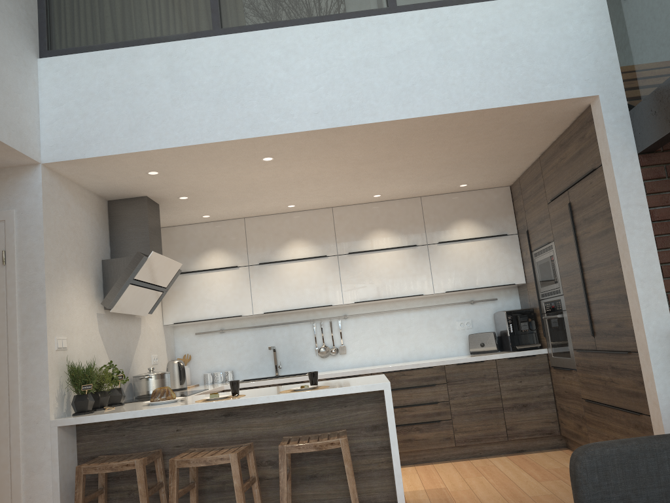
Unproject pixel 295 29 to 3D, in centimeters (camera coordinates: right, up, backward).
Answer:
(-25, 140, -367)

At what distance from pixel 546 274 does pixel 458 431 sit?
2.04 meters

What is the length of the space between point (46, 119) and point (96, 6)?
0.83 metres

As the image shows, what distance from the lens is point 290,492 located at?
3.33 m

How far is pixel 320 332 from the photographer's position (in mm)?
5755

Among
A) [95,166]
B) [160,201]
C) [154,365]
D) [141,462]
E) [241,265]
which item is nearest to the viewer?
[141,462]

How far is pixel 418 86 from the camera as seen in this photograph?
3578mm

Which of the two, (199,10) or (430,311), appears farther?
(430,311)

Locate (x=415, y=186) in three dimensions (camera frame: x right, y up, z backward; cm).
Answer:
(72, 58, -519)

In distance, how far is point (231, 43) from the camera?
12.0 ft

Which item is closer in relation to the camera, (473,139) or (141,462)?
(141,462)

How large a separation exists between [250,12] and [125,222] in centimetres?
187

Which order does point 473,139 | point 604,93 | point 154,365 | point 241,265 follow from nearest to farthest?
point 604,93 < point 473,139 < point 154,365 < point 241,265

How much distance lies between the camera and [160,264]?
4.52 meters

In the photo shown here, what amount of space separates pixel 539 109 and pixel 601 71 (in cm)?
41

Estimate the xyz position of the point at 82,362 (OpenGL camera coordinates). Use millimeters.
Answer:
(-1668, -731, -3827)

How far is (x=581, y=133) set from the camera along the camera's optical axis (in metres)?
3.83

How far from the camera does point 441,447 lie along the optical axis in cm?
498

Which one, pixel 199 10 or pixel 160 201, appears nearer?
pixel 199 10

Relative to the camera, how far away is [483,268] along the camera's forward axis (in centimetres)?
547

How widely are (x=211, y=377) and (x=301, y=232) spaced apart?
65.2 inches

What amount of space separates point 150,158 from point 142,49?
687 millimetres

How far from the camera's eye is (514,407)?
5.01m
